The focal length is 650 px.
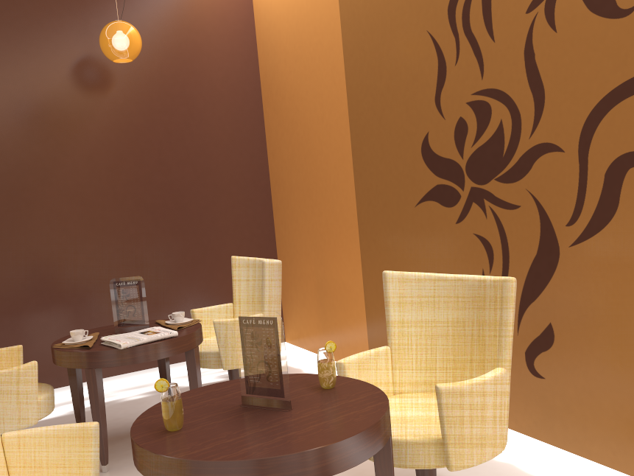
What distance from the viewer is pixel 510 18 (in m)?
3.08

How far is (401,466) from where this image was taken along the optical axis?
7.95ft

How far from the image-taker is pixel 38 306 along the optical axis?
16.3 feet

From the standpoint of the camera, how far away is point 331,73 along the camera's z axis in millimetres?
4667

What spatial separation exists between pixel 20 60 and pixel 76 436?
11.9 feet

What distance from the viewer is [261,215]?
5862 millimetres

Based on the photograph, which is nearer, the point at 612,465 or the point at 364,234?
the point at 612,465

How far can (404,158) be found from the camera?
13.0ft

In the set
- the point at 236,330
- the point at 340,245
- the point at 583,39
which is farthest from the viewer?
the point at 340,245

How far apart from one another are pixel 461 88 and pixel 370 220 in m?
1.24

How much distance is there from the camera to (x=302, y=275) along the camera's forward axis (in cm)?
549

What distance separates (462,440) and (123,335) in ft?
6.88

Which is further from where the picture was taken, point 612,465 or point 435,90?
point 435,90

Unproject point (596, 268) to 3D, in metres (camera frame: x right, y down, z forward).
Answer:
(1.19, 0.13, 2.79)

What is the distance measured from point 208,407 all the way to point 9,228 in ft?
10.7

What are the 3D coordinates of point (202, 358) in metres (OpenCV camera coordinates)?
(-0.74, 0.78, 4.22)

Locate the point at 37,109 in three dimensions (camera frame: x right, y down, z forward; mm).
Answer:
(-2130, -978, 4967)

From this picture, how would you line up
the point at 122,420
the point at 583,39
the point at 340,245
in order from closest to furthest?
the point at 583,39 → the point at 122,420 → the point at 340,245

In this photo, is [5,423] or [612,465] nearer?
[612,465]

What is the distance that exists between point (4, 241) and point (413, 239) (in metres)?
3.04

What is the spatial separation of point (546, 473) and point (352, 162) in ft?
7.73

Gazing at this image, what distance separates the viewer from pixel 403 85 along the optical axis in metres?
3.91

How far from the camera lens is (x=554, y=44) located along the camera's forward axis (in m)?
2.87
